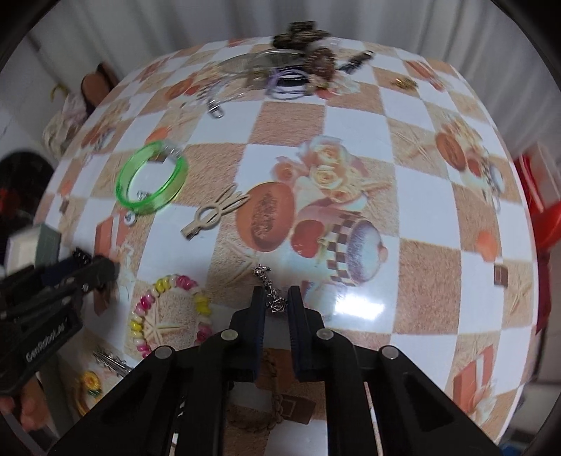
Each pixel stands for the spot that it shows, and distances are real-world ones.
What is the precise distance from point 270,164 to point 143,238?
0.400ft

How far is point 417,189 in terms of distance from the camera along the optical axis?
0.478 feet

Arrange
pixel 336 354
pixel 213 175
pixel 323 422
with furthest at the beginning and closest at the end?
pixel 213 175 → pixel 323 422 → pixel 336 354

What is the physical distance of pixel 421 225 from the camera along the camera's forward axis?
0.136 m

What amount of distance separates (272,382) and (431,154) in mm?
234

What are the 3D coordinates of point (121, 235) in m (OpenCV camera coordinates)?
(-0.141, -0.003, 0.161)

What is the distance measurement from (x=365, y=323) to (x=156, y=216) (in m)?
0.179

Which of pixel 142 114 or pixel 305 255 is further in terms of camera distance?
pixel 142 114

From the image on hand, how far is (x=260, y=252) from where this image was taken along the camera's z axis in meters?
0.143

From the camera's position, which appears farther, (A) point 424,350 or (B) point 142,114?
(B) point 142,114

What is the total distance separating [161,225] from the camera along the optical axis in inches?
6.26

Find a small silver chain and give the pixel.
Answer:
[270,295]

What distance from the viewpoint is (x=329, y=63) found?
19.2cm

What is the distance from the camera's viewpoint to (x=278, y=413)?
0.353ft

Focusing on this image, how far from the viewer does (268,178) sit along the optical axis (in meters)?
0.161

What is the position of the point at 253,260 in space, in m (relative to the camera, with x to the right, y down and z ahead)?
(-0.014, 0.014, 0.142)

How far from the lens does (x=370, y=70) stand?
0.684ft

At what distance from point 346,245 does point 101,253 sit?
21.7 centimetres
